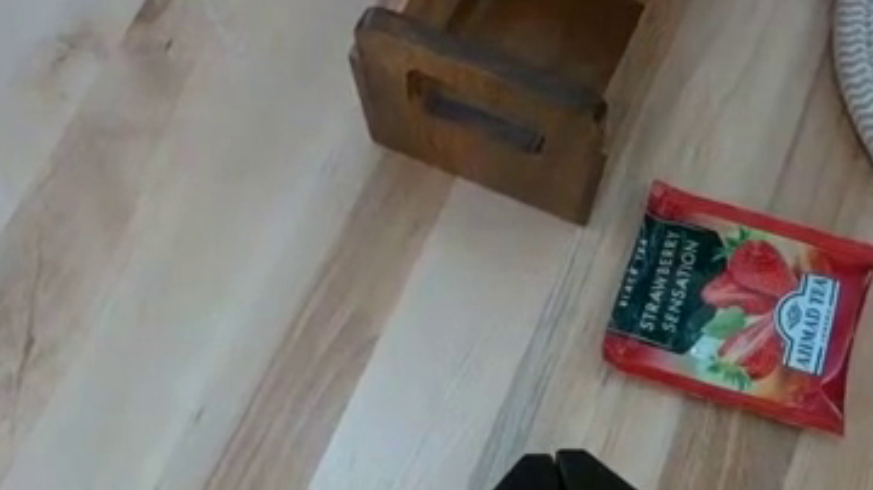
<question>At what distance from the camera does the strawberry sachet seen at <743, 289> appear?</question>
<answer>245 mm</answer>
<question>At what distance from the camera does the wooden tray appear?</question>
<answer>272 mm</answer>
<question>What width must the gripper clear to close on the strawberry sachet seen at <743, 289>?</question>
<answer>71 mm</answer>
